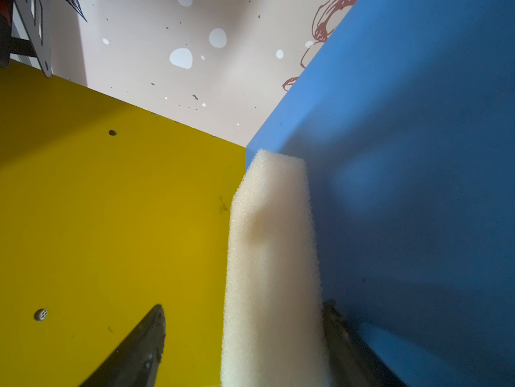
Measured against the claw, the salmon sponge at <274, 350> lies right.
